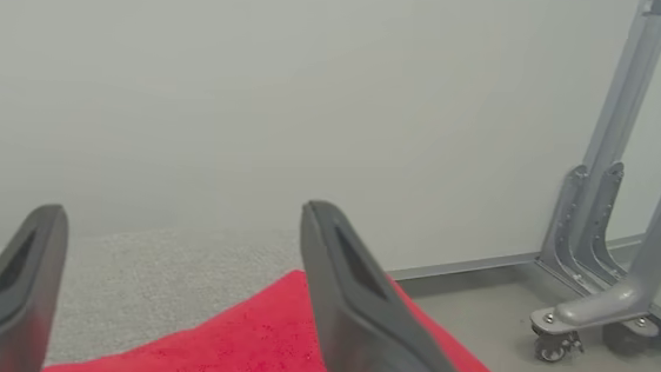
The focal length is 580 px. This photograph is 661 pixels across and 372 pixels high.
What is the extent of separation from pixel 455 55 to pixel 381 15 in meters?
0.130

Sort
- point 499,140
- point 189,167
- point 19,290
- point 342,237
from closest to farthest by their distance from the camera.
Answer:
1. point 19,290
2. point 342,237
3. point 189,167
4. point 499,140

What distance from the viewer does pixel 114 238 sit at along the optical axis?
403 millimetres

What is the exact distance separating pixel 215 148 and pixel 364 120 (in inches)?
7.99

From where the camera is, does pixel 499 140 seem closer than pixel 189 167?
No

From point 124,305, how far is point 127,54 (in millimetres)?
373

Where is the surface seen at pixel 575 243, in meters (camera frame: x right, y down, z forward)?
(0.378, 0.090, 1.052)

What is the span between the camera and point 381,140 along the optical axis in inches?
32.55

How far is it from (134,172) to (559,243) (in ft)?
2.346

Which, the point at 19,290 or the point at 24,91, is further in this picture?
the point at 24,91

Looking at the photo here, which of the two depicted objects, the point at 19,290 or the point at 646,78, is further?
the point at 646,78

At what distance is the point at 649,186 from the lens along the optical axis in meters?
1.070

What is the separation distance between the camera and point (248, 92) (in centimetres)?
70.2

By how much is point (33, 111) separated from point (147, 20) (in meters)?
0.164

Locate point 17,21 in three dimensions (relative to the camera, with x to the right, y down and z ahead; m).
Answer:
(-0.319, -0.171, 0.540)

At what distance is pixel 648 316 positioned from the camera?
0.953 metres

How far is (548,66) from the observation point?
0.894 m

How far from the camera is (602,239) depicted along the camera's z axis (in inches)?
42.47

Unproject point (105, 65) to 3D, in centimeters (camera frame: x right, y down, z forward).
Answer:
(-24.6, -13.5, 60.4)

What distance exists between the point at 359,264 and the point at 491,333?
35.76 inches

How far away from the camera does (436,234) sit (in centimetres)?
95.9

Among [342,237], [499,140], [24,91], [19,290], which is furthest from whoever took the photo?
[499,140]

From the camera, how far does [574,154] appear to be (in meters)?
1.002
